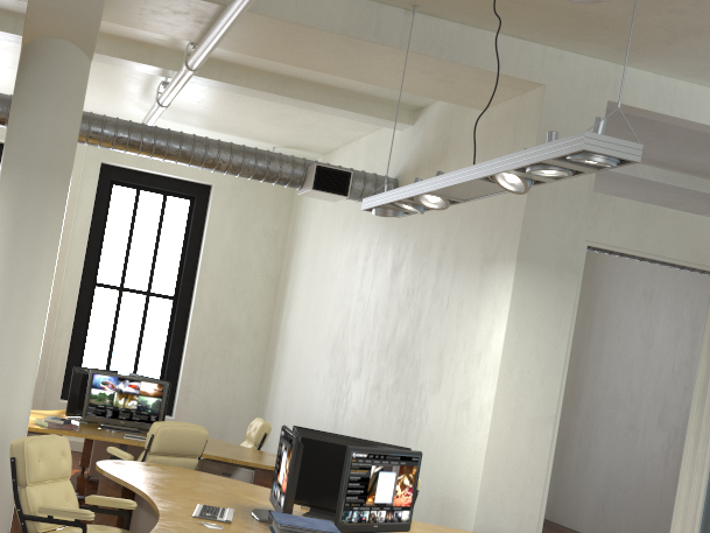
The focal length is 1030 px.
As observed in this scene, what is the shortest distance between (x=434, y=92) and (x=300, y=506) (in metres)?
3.80

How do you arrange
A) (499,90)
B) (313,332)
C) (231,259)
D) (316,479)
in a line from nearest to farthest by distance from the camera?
(316,479)
(499,90)
(313,332)
(231,259)

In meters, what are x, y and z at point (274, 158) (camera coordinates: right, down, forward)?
(-0.82, -1.09, 10.47)

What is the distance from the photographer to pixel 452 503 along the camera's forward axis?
834cm

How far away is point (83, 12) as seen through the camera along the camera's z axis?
23.7 feet

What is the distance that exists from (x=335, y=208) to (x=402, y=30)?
5046 millimetres

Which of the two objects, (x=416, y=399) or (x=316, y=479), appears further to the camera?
(x=416, y=399)

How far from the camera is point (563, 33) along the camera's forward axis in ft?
26.2

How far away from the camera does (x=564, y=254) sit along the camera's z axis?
8.30m

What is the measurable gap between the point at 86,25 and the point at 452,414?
13.9ft

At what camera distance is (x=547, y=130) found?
829cm

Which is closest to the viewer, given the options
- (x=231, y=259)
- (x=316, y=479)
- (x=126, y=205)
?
(x=316, y=479)

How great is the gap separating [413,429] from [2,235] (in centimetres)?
408

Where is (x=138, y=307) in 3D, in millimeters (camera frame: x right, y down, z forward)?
(-4679, 874, 21927)

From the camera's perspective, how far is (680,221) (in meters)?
8.65

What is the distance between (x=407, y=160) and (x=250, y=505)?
508 cm

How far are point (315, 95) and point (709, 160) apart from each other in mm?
4082

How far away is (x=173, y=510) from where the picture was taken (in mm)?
5876

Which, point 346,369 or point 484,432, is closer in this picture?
point 484,432

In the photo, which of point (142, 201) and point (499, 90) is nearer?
point (499, 90)

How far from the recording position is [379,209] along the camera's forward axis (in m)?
7.45

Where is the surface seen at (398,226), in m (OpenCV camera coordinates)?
(0.42, -0.40, 10.68)

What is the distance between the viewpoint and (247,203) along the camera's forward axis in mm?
14566
